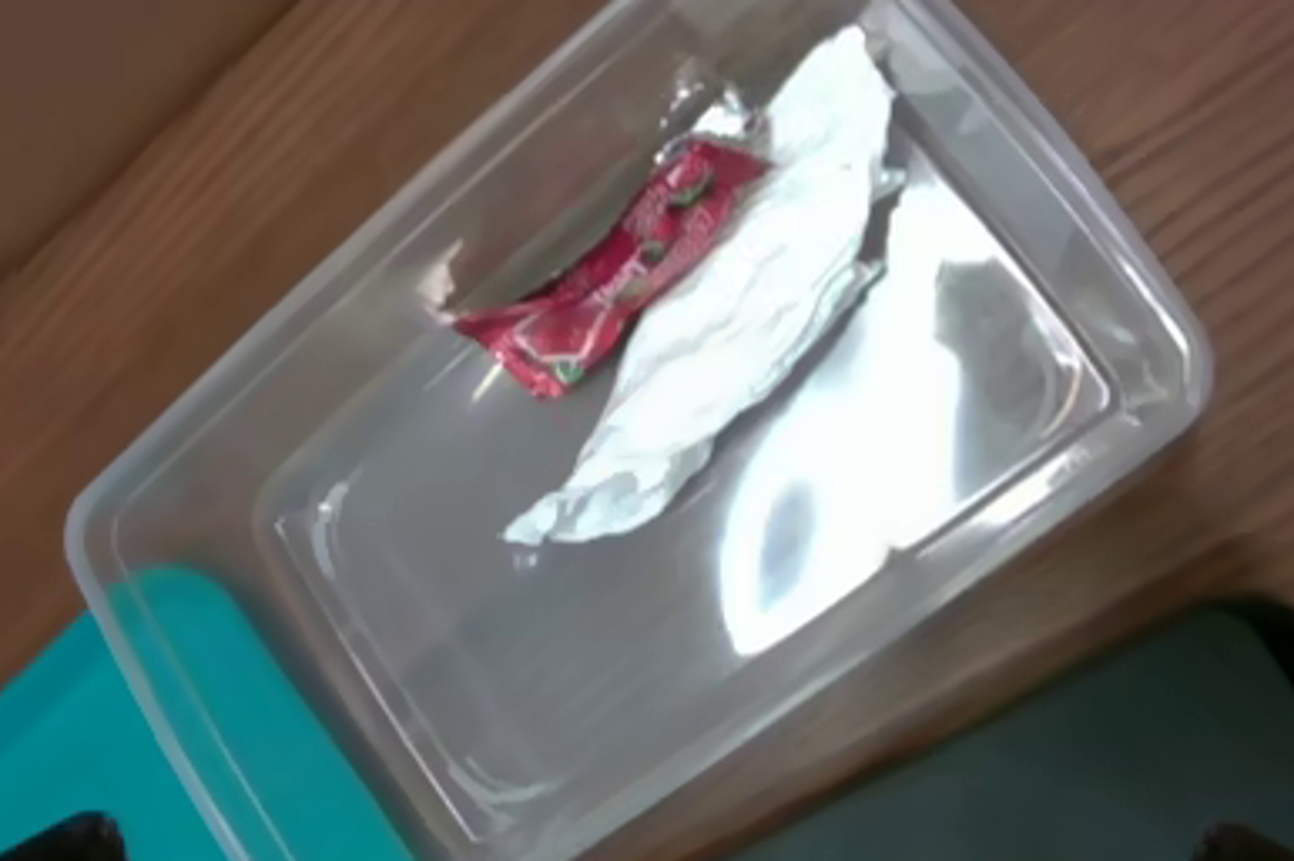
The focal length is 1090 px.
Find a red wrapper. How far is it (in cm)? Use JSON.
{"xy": [551, 333], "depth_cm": 39.2}
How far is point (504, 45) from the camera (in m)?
0.433
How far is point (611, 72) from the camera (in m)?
0.333
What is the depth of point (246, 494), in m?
0.447
